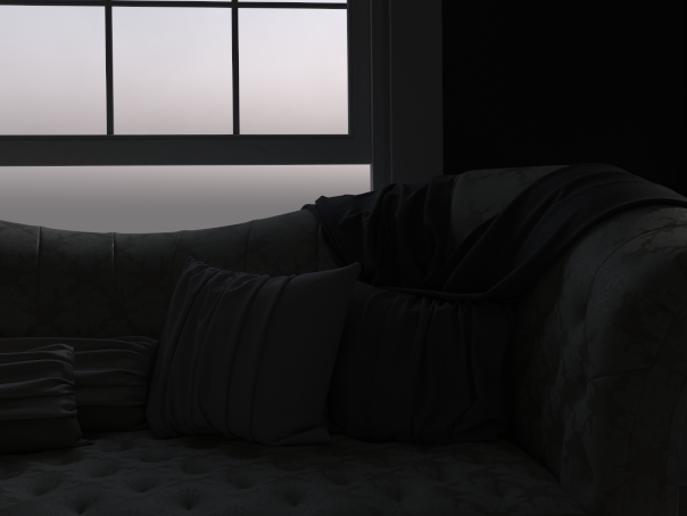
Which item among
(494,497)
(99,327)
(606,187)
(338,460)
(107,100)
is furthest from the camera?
(107,100)

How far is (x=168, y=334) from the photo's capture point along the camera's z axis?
2.67 metres

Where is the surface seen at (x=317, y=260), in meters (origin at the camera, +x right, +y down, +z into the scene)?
(-0.07, 0.01, 2.87)

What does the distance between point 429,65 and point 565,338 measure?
1.47m

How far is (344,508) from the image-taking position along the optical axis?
6.50ft

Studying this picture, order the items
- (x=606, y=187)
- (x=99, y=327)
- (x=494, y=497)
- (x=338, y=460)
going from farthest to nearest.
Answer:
(x=99, y=327)
(x=606, y=187)
(x=338, y=460)
(x=494, y=497)

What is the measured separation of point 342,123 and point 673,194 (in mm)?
1445

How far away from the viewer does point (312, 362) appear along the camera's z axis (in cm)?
249

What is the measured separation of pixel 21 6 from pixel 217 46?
67cm

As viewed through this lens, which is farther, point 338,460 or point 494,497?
point 338,460

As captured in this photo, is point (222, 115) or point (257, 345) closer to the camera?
point (257, 345)

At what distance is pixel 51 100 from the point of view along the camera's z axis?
11.3 feet

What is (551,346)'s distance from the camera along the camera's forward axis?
2359mm

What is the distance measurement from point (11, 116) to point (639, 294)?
232cm

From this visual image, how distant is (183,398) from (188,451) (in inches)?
7.5

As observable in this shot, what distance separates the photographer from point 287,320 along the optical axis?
8.22 feet

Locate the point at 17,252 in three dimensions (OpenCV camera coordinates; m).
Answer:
(-0.92, -0.02, 2.87)

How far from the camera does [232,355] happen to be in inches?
98.1

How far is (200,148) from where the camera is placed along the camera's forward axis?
11.4 ft

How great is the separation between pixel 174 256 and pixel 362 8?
3.85ft

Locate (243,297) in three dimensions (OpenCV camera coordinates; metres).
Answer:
(-0.25, 0.10, 2.58)

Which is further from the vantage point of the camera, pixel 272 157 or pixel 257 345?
pixel 272 157

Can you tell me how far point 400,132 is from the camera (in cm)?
344
